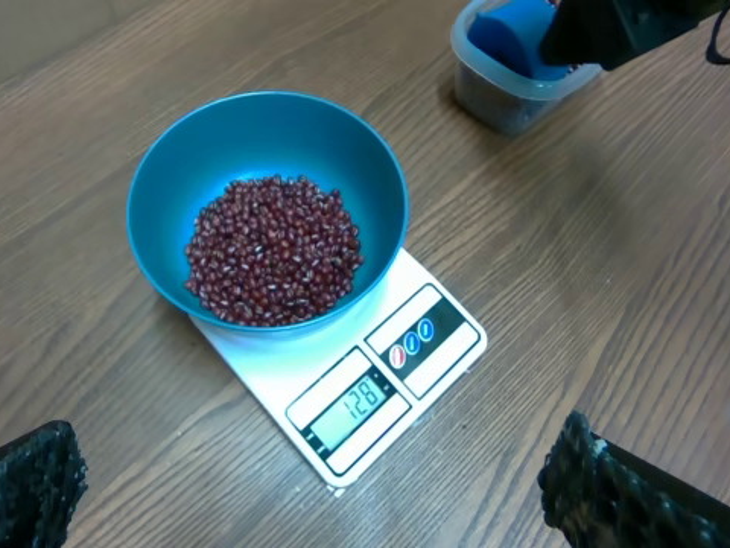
Is the flat white scale located at (434, 329) at a distance of less than 60 cm from the tips of the gripper fingers?
yep
Where along the depth axis is the smooth round blue bowl located at (163, 198), counting from the camera? [centimeters]
32.4 cm
Looking at the gripper, is the smooth round blue bowl located at (163, 198) off to its left or its right?
left
